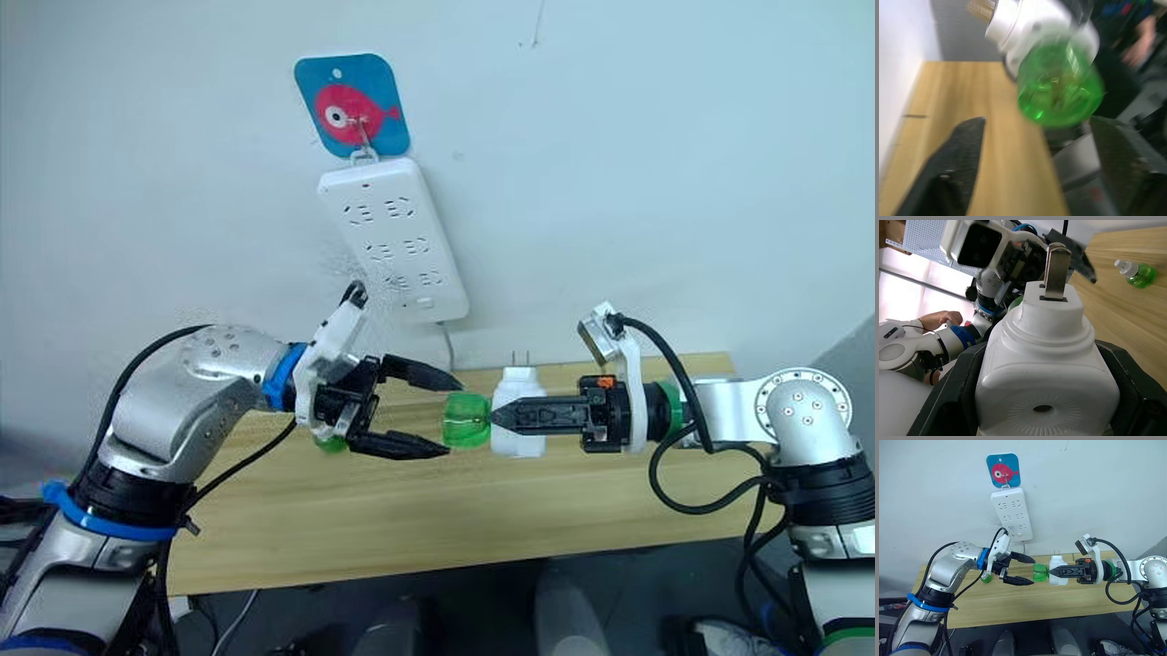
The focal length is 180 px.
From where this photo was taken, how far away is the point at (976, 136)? approx. 0.077 m
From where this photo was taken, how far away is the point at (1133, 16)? approx. 0.869 m
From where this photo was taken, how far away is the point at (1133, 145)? approx. 0.064 m
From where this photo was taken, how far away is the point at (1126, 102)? approx. 0.850 m
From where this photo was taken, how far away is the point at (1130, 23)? approx. 0.878 m
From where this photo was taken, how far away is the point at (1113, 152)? approx. 0.075 m
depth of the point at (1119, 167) approx. 0.070 m
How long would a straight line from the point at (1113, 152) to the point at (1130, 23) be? approx. 1.045 m
